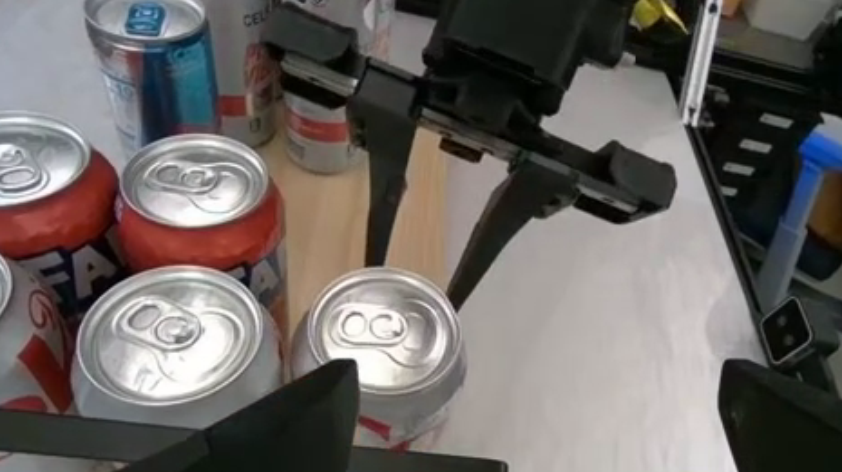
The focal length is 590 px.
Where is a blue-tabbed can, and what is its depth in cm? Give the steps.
Pixel: (147, 29)
Opposite edges: (104, 74), (211, 46)
Span in pixels = sqrt((211 - 104)^2 + (74 - 46)^2) = 111 px
Actual span: about 5.0 cm
Depth = focal length * actual span / span in pixels = 590 * 5.0 / 111 = 26.6 cm
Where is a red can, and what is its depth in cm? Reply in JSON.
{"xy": [15, 181], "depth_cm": 21.3}
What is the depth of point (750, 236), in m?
1.158
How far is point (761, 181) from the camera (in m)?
0.882
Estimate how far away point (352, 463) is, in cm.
16.1
